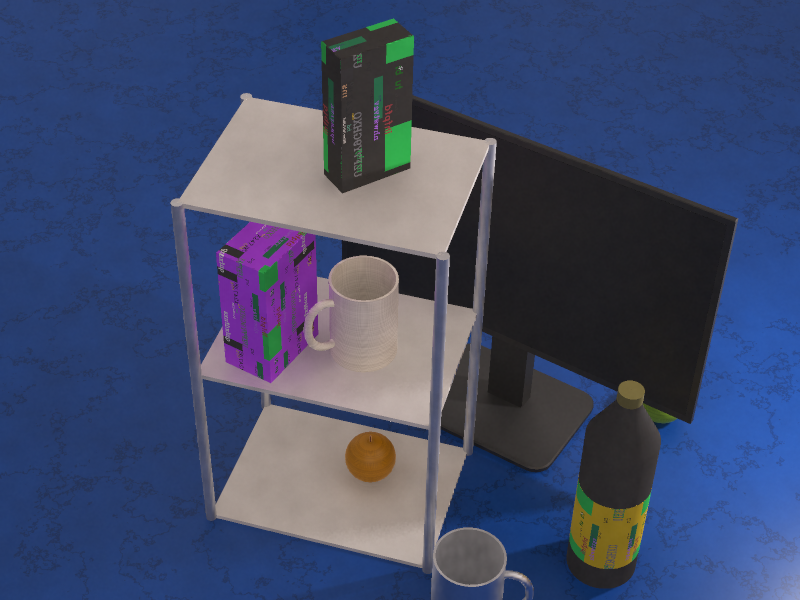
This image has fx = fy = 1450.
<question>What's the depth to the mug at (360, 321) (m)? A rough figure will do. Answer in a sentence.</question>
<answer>In this image, the depth of the mug at (360, 321) is roughly 1.7 m.</answer>
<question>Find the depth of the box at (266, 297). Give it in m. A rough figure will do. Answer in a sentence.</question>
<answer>From where the picture was taken, the box at (266, 297) is about 1.6 m away.</answer>
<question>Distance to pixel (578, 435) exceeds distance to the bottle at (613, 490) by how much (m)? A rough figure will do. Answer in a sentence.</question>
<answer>The depth of pixel (578, 435) minus the depth of the bottle at (613, 490) comes out to 0.3 m.</answer>
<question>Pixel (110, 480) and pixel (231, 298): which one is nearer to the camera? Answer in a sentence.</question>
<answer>Weighing pixel (110, 480) against pixel (231, 298) for camera distance, the nearer is pixel (231, 298).</answer>
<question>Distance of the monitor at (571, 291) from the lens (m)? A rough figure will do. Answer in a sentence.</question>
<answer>The photo places the monitor at (571, 291) at a depth of 1.8 m.</answer>
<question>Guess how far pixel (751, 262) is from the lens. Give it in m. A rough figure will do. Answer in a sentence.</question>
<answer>Seen from the camera, pixel (751, 262) lies at a depth of 2.3 m.</answer>
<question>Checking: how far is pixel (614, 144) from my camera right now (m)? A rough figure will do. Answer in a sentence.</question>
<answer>Seen from the camera, pixel (614, 144) lies at a depth of 2.5 m.</answer>
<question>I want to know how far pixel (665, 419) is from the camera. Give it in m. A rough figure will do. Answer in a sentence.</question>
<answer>Seen from the camera, pixel (665, 419) lies at a depth of 2.0 m.</answer>
